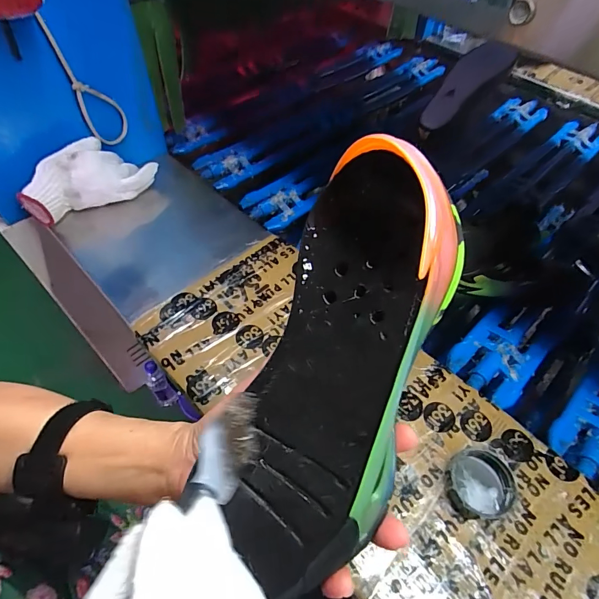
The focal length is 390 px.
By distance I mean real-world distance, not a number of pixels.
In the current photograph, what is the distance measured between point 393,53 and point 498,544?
1.14 m

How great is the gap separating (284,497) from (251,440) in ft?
0.12

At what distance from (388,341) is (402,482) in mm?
253

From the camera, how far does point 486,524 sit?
36.9 cm

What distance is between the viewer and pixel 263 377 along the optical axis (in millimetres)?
237

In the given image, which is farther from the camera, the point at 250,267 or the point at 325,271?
the point at 250,267

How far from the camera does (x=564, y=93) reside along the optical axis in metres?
0.90

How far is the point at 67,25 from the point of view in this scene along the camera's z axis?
581 mm

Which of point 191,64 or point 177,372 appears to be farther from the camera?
point 191,64

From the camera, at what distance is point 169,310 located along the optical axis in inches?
19.58

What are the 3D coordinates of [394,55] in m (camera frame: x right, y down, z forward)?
(0.259, -0.667, 1.065)

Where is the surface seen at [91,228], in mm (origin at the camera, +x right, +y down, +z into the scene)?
(-336, -114, 628)

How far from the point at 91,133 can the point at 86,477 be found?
1.705 feet

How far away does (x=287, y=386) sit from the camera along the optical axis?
9.13 inches

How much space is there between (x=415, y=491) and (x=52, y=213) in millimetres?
590

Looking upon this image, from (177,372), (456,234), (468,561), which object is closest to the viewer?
(456,234)

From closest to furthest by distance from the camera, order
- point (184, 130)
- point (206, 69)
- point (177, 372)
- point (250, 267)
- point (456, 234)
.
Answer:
point (456, 234)
point (177, 372)
point (250, 267)
point (184, 130)
point (206, 69)

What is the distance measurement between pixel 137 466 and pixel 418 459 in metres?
0.27

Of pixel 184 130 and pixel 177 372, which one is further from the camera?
pixel 184 130

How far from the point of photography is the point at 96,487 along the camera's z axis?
0.896 ft

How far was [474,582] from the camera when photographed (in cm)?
34.2

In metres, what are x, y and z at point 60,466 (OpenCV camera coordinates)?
(-0.169, 0.118, 0.276)

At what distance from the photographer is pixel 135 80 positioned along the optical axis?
26.03 inches
